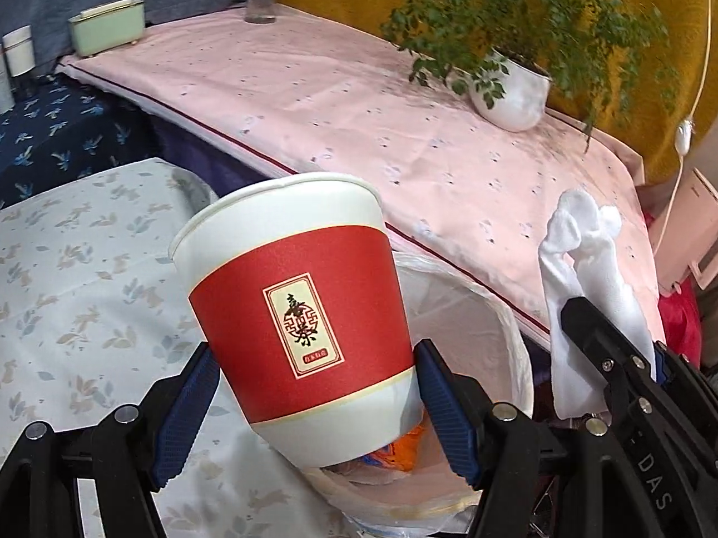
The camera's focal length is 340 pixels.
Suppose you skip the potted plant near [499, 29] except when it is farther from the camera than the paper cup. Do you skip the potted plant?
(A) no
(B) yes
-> (A) no
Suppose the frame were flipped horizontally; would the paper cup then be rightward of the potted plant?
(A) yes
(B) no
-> (A) yes
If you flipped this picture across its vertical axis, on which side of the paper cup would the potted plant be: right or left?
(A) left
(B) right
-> (A) left
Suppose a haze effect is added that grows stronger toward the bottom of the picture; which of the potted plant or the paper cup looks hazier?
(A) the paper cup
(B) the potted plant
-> (A) the paper cup
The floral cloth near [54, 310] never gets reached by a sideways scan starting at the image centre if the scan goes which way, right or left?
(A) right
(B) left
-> (A) right
